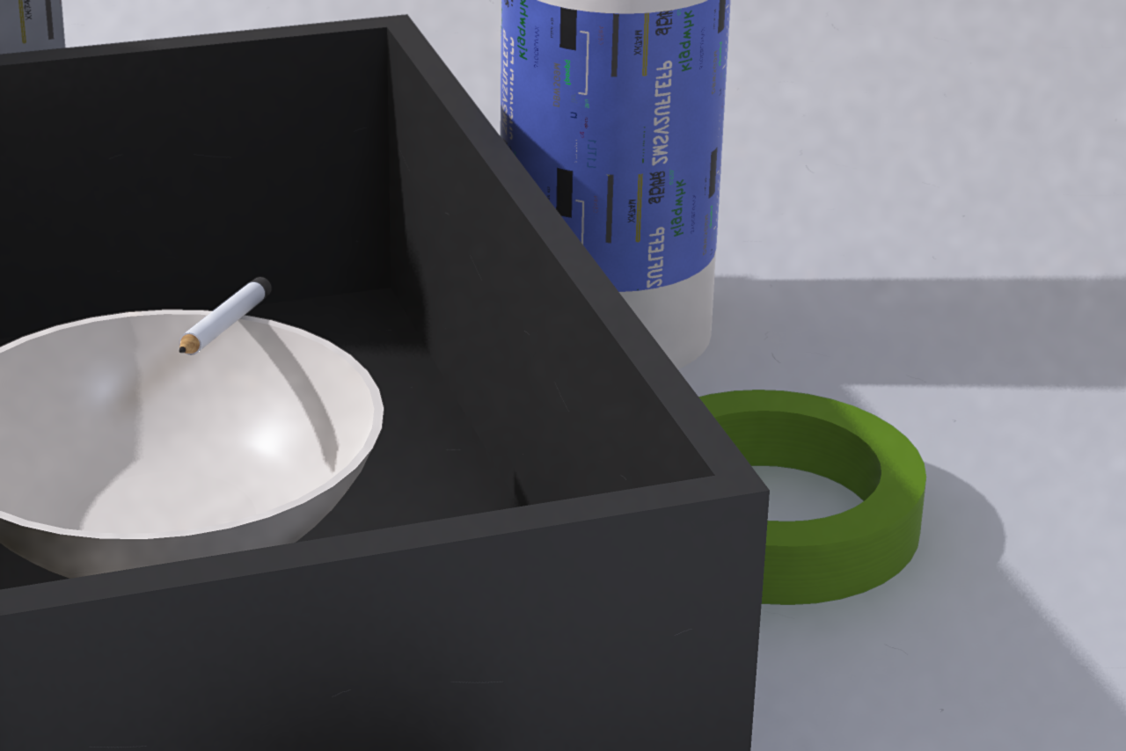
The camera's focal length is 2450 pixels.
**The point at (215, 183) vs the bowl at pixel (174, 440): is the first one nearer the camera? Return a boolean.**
False

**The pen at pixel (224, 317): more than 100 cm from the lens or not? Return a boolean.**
False

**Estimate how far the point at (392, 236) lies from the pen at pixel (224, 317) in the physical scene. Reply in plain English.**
Straight line: 22.1 cm.

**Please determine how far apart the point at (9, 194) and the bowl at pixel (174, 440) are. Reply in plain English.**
18.5 cm or so.

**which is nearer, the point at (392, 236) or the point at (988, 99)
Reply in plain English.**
Closer: the point at (392, 236)

